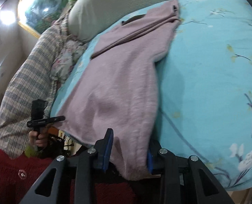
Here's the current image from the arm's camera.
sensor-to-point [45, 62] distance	24.0 in
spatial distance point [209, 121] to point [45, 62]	37.8 in
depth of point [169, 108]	5.4 in
